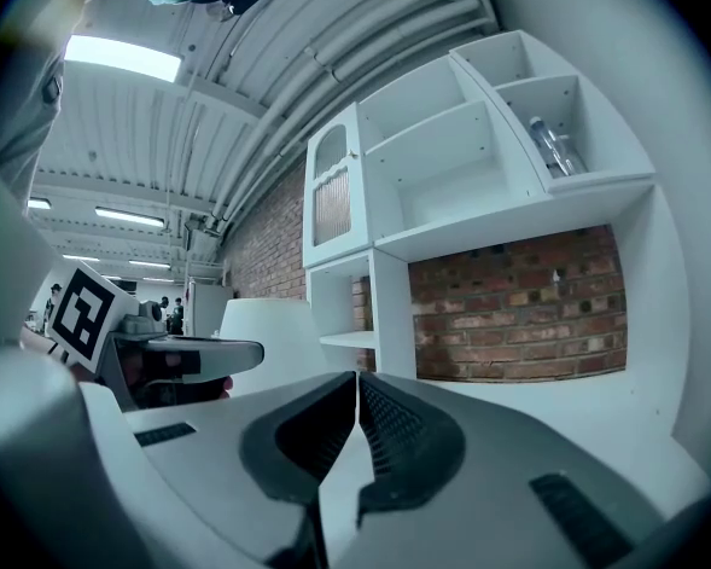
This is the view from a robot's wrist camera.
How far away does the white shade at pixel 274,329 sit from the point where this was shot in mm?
235 millimetres
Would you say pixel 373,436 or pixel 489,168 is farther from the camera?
pixel 489,168
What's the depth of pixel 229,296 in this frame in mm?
2217 millimetres
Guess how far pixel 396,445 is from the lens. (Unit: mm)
67 millimetres
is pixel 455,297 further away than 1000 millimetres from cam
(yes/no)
no
